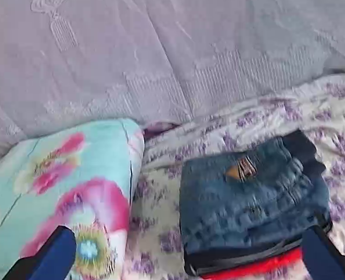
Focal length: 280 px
Does the folded blue jeans located at column 250, row 198 appear deeper in the image than the surface at column 112, row 102? (Y/N)
N
Does the surface at column 330, row 118 appear deeper in the image than the surface at column 164, row 75? (Y/N)
N
Does the surface at column 137, row 0 appear deeper in the image than the surface at column 262, row 246? (Y/N)
Y
